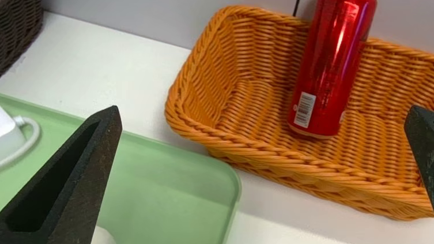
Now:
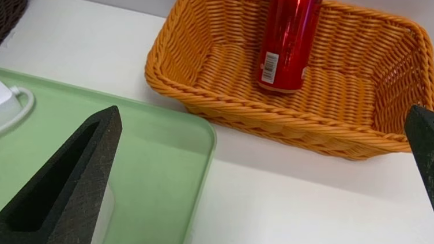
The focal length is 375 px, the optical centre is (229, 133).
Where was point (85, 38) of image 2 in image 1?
[100, 66]
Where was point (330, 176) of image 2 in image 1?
[371, 237]
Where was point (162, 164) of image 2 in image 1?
[178, 214]
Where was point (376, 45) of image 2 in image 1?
[422, 89]
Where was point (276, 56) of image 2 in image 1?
[312, 98]
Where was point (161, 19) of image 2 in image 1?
[185, 51]
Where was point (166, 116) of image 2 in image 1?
[185, 158]
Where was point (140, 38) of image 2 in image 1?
[160, 70]
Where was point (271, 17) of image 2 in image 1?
[309, 53]
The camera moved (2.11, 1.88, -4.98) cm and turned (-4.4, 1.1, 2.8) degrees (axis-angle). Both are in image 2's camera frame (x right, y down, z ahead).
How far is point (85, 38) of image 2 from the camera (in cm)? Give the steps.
In image 1: (100, 66)
Lens distortion: small
Without the rotation = (100, 66) rotated by (4.4, -1.1, -2.8) degrees = (86, 42)
Shift in y = 42 - 38 = 4 px, too small to triangulate
Depth by eye: about 51.4 cm
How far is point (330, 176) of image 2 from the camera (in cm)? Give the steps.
In image 1: (371, 237)
Lens distortion: small
Without the rotation = (371, 237) rotated by (4.4, -1.1, -2.8) degrees = (365, 199)
Shift in x = 365 - 330 = 35 px
Pixels from centre = 365 - 229 = 136 px
Depth = (focal length * move right - pixels from centre * move ahead) / shift = (375 * 2.11 - 136 * (-4.98)) / 35 = (791.25 - (-677.28)) / 35 = 1468.53 / 35 = 42.0 cm
